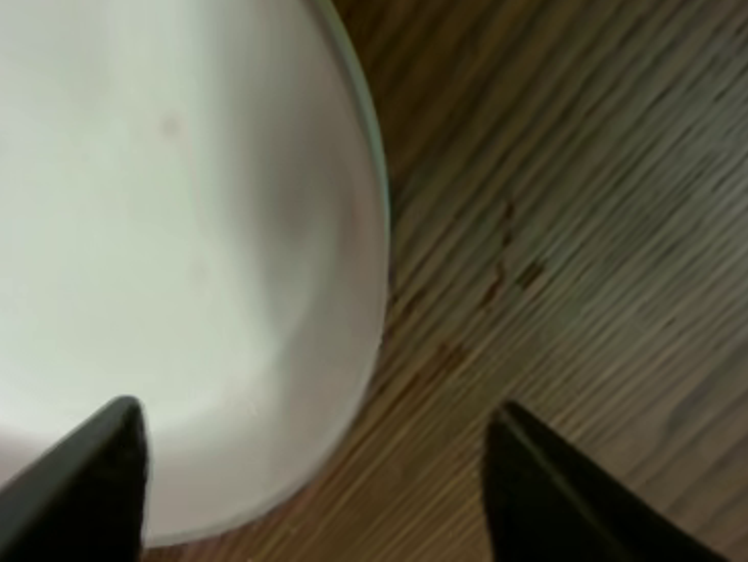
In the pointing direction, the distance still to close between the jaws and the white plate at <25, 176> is 66 millimeters.
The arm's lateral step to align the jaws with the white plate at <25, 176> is 66 millimeters to the left.
